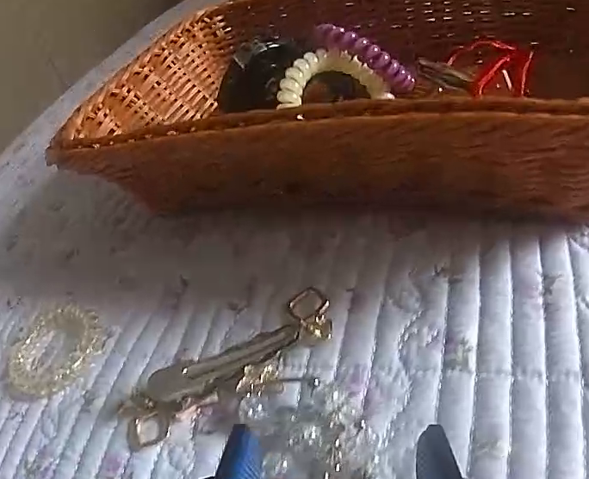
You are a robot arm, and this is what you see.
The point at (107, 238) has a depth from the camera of 28 cm.
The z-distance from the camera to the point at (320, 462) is 14 cm.
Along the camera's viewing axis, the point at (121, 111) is 28 cm out.
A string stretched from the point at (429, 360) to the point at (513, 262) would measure 5 cm.
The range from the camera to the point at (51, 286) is 26 cm.
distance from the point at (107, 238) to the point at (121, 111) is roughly 7 cm
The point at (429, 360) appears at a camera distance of 16 cm.
